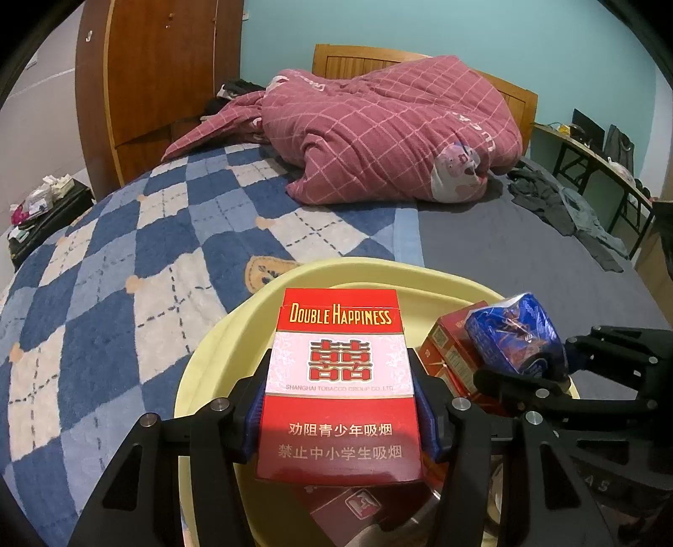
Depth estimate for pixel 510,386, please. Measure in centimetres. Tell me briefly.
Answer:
Somewhere near 10.3 centimetres.
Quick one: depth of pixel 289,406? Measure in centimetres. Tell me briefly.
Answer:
Close to 8.5 centimetres.
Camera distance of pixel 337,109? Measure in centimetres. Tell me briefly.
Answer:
Close to 30.6 centimetres.
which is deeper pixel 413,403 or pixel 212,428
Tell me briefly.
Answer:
I'd go with pixel 413,403.
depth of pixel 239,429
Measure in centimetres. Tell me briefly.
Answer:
About 6.7 centimetres.
